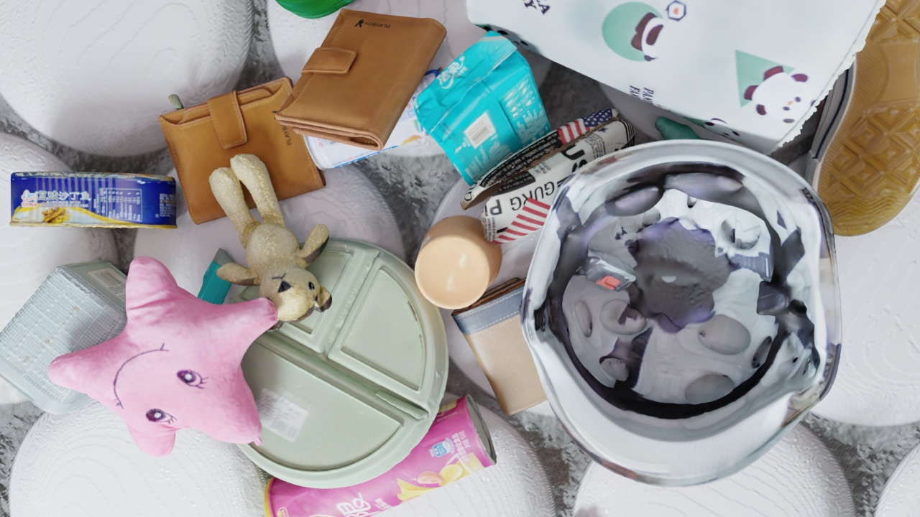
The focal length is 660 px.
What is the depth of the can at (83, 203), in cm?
60.5
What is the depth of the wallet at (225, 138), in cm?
61.4
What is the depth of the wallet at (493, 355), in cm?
61.4
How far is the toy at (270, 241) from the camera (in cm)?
57.8
